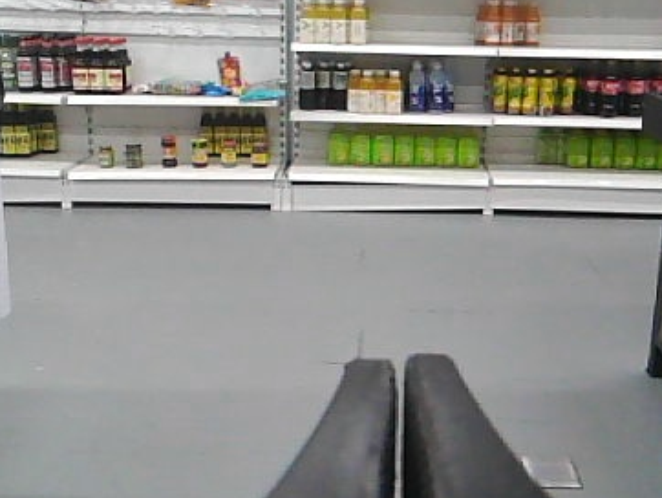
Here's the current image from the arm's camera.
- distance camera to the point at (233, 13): 402 centimeters
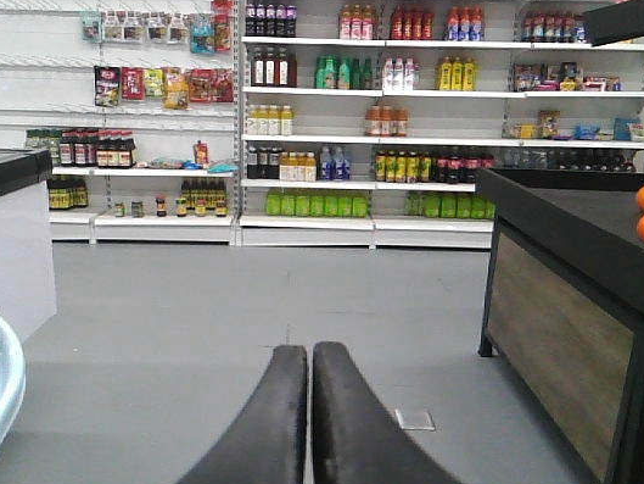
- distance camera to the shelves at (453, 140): 391 centimeters
